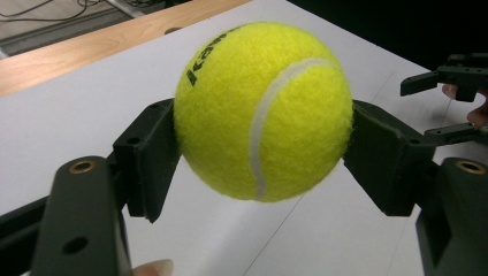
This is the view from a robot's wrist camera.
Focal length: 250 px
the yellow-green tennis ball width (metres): 0.07
